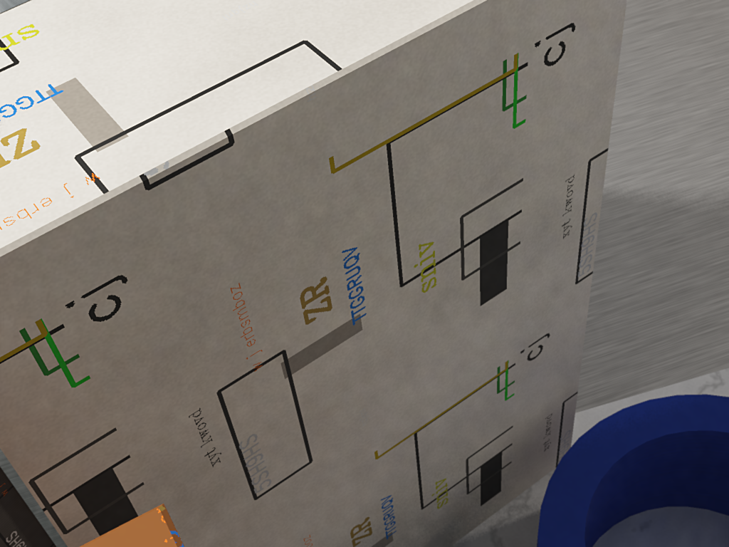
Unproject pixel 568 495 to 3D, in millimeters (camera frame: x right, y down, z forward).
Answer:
(59, 65, 297)

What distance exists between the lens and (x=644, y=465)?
318 millimetres

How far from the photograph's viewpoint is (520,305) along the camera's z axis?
0.269 meters

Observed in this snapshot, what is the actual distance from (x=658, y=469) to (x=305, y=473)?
0.129 meters

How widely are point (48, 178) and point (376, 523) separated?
165 millimetres

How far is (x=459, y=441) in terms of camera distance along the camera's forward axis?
0.296 m

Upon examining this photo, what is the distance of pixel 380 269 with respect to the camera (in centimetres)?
22.0

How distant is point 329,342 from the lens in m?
0.225

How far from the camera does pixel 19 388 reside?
176 millimetres

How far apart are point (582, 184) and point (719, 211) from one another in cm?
20.4

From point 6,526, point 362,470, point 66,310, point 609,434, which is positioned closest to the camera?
point 66,310

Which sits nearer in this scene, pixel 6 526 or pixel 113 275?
pixel 113 275

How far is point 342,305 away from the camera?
0.220m

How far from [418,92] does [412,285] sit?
53mm

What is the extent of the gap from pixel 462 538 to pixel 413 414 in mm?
92

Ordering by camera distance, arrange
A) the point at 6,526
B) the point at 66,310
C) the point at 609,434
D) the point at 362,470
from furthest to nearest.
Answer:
the point at 609,434
the point at 362,470
the point at 6,526
the point at 66,310

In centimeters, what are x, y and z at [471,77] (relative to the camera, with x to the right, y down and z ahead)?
(2.1, -3.8, 20.0)

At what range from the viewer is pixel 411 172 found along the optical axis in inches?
8.13

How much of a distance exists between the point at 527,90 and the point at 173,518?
122mm

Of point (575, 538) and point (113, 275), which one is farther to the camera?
point (575, 538)

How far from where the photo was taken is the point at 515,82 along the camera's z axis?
0.687 ft

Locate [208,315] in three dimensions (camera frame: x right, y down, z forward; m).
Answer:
(-0.030, 0.008, 0.195)
